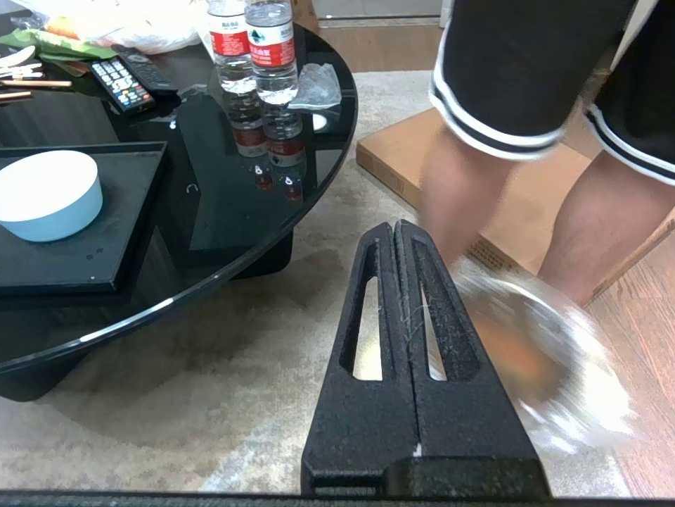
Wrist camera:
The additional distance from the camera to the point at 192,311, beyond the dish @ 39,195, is 42.4 cm.
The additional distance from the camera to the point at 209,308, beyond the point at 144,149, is 35.6 cm.
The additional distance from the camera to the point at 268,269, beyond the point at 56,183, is 48.1 cm.
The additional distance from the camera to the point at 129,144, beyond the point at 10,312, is 15.4 cm.
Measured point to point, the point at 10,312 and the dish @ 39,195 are 15.2 cm apart.
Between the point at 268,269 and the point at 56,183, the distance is 52.7 cm.
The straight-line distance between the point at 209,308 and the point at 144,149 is 43.9 cm.
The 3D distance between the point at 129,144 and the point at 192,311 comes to 44.2 cm.
